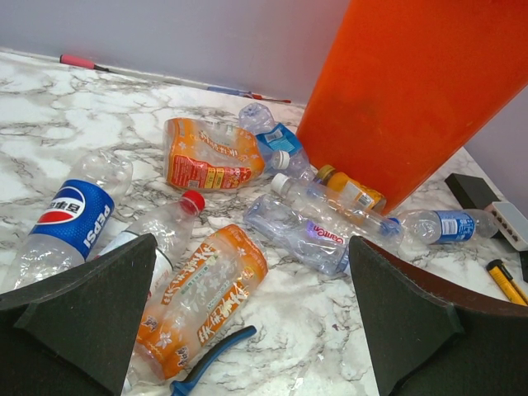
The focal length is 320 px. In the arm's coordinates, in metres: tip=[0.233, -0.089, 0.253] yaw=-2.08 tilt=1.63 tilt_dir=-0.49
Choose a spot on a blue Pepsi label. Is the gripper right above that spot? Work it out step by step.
Blue Pepsi label: pixel (76, 216)
Where the gripper would land: (185, 376)
Offset right in the picture ≈ -0.139 m
Offset up in the picture ≈ 0.128 m
Picture right, in the arm's axes = (cos(yaw), sin(yaw)) = (cos(-2.08), sin(-2.08)) = (-0.487, -0.873)
Picture up, in the arm's axes = (-sin(yaw), cos(yaw)) = (0.873, -0.487)
Move = offset right × picture right + offset up × picture up = -0.139 × (-0.487, -0.873) + 0.128 × (0.873, -0.487) = (0.179, 0.059) m
Goal = tip + move = (0.233, -0.089) + (0.179, 0.059) = (0.412, -0.030) m
Distance to move = √(0.179² + 0.059²) = 0.188 m
Lined up (within 0.02 m)? 0.188 ≥ 0.02, so no
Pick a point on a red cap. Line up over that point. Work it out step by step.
Red cap: pixel (193, 195)
Where the gripper would land: (185, 376)
Offset right in the picture ≈ -0.028 m (measured parallel to the ground, though from here the point appears right of the landing spot)
Offset up in the picture ≈ 0.201 m
Picture right, in the arm's axes = (cos(yaw), sin(yaw)) = (cos(-2.08), sin(-2.08)) = (-0.487, -0.873)
Picture up, in the arm's axes = (-sin(yaw), cos(yaw)) = (0.873, -0.487)
Move = offset right × picture right + offset up × picture up = -0.028 × (-0.487, -0.873) + 0.201 × (0.873, -0.487) = (0.189, -0.073) m
Goal = tip + move = (0.233, -0.089) + (0.189, -0.073) = (0.422, -0.162) m
Distance to move = √(0.189² + (-0.073)²) = 0.203 m
Lined up before the move (within 0.02 m)? 0.203 ≥ 0.02, so no
